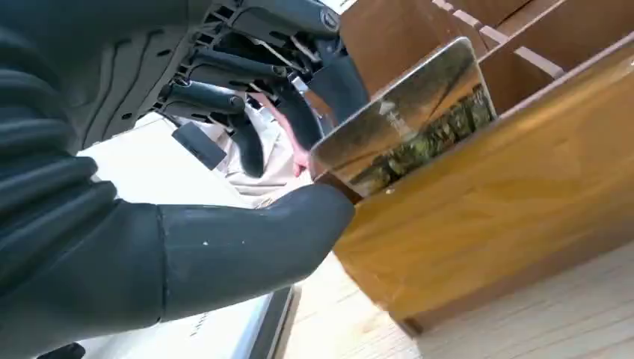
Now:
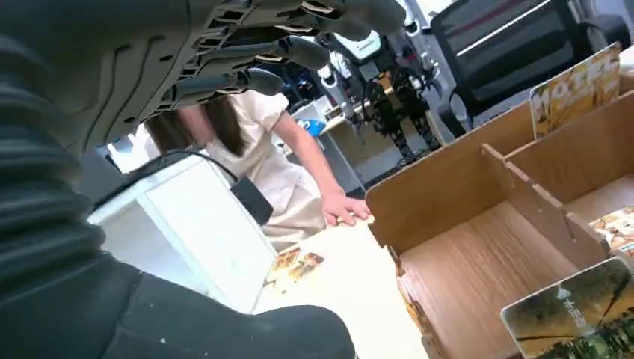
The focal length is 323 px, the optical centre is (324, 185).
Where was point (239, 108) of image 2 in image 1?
hidden
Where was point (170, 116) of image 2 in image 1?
hidden
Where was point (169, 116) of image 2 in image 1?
hidden
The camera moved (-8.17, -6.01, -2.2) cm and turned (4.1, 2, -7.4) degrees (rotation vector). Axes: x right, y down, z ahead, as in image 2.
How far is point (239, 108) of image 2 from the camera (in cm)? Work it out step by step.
Match in image 1: hidden, so can't triangulate
Estimated depth: about 78.7 cm
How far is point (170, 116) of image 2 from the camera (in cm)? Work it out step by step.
Match in image 1: hidden, so can't triangulate
Estimated depth: about 77.8 cm
